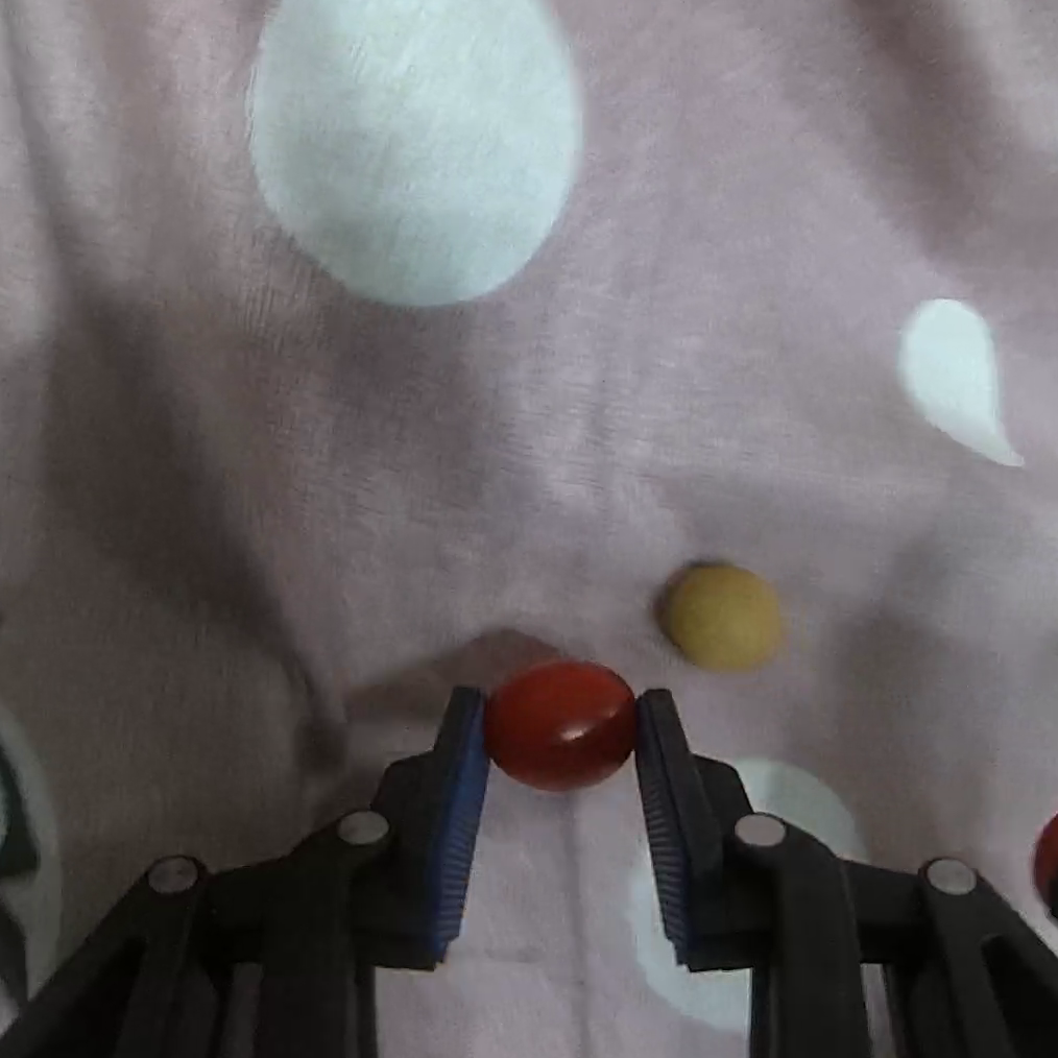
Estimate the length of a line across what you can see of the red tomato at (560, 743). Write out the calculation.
Actual span ≈ 2.4 cm
Edges: (560, 662), (560, 790)
Span in the image = 790 − 662 = 128 px
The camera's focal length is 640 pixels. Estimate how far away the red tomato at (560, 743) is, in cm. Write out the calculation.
Depth = focal length × actual span / span in the image = 640 × 2.4 / 128 = 12.0 cm
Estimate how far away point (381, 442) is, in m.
0.115
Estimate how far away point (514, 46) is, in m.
0.089
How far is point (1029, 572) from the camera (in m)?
0.176
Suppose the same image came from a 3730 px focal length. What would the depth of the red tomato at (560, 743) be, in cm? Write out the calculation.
Depth = focal length × actual span / span in the image = 3730 × 2.4 / 128 = 69.9 cm
